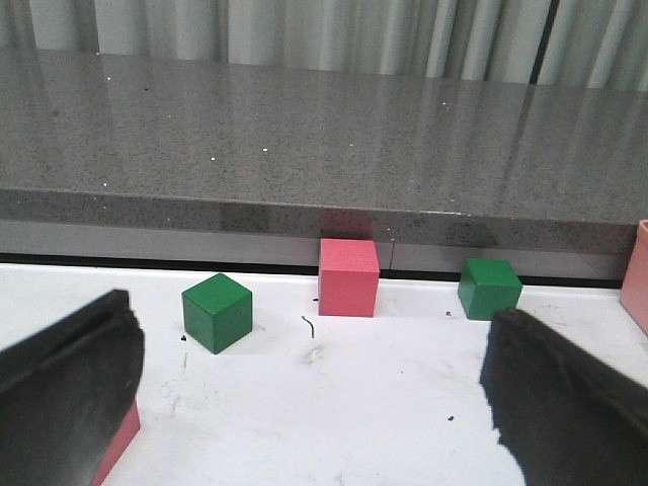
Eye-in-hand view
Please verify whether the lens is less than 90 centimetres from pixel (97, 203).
Yes
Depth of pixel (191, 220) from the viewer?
Approx. 54.8 centimetres
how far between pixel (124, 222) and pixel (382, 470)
Approx. 36.5 centimetres
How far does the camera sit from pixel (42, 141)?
Approx. 63.6 centimetres
